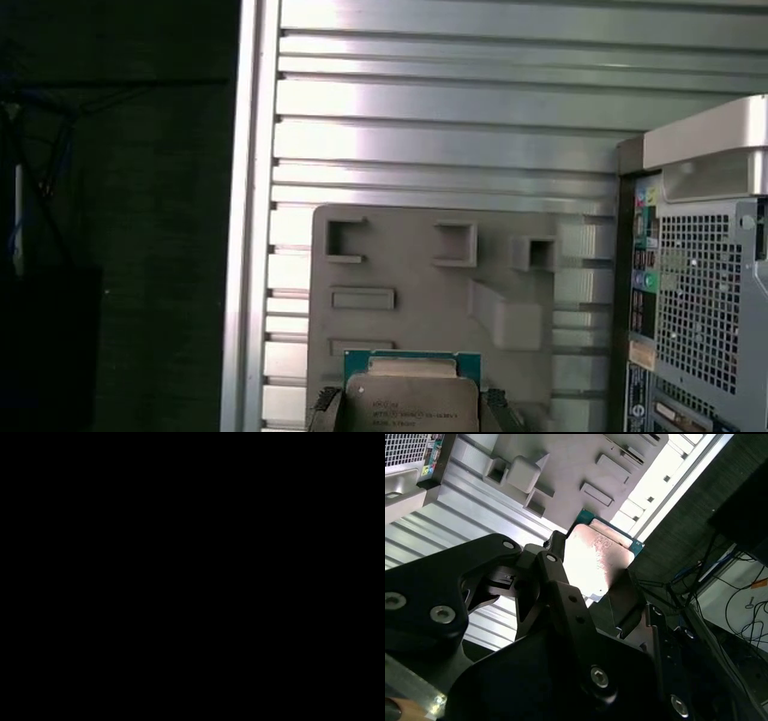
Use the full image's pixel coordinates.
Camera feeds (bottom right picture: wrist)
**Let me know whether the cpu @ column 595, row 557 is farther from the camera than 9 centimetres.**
Yep.

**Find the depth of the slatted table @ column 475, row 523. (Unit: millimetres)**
Roughly 423 millimetres.

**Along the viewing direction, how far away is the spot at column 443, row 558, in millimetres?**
Maybe 82 millimetres.

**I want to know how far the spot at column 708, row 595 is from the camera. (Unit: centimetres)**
Its depth is about 137.6 centimetres.

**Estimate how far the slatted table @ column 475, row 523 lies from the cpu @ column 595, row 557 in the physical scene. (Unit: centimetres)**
approx 34.7 centimetres

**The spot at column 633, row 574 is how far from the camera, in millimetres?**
151 millimetres.

